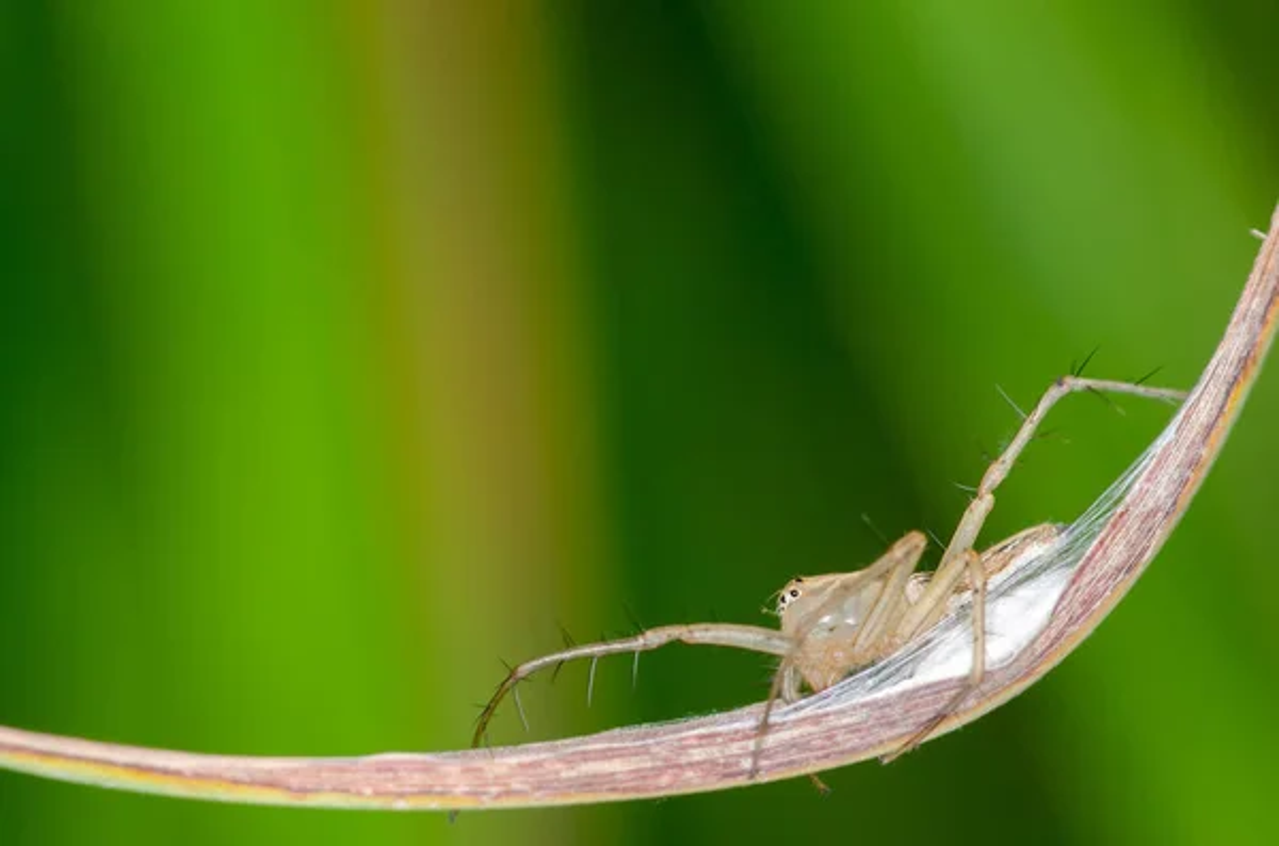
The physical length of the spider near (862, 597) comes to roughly 21mm.
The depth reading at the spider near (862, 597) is 56mm.
